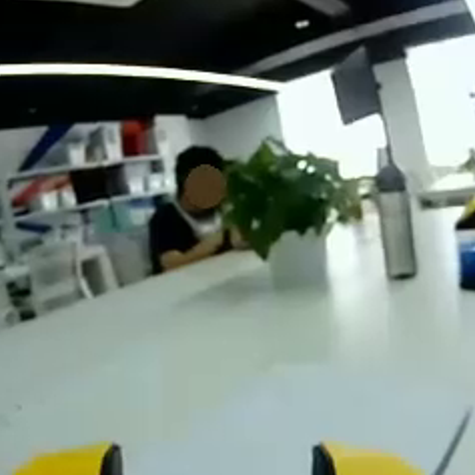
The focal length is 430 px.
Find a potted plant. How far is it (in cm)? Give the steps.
Pixel: (287, 195)
Edge pixels: (249, 246), (339, 176)
Apparent size = sqrt((339 - 249)**2 + (246 - 176)**2) = 114 px
Physical size ~ 25.4 cm
Depth = focal length * physical size / apparent size = 430 * 25.4 / 114 = 95.8 cm
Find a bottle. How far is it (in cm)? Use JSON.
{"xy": [389, 181], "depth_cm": 81.1}
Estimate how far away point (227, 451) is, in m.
0.376
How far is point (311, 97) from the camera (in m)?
5.732
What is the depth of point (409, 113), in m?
4.718
